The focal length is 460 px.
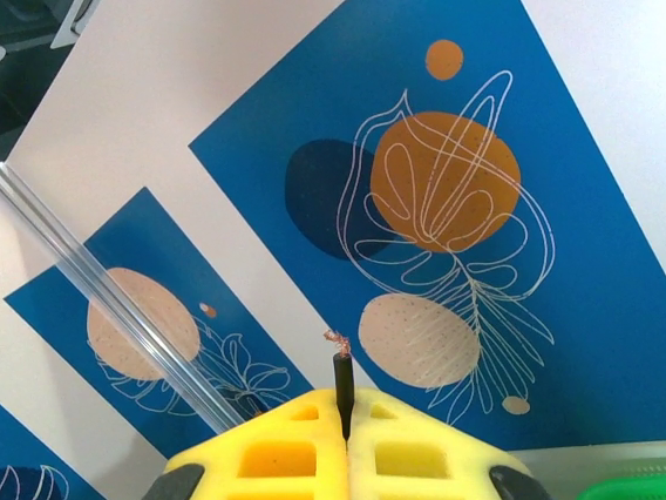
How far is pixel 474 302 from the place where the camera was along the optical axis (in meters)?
0.55

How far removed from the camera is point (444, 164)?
0.47 metres

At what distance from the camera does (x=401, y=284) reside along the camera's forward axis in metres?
0.58

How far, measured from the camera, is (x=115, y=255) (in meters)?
0.82

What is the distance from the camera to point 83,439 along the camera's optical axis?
2.538 ft

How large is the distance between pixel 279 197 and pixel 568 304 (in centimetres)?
36.2

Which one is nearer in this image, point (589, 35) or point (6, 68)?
point (589, 35)

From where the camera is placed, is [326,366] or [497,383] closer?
[497,383]

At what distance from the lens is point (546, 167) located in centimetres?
43.1

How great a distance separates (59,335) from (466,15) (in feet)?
2.61

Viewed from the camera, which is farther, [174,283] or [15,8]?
[15,8]

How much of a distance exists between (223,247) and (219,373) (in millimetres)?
325

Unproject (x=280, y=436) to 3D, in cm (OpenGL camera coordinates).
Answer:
(-0.8, -2.9, -7.3)

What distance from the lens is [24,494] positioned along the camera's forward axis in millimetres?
696

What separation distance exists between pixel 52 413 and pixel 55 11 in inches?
119.98

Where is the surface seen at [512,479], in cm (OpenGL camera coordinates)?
(2.4, -3.1, -6.1)

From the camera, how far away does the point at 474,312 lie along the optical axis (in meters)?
0.56
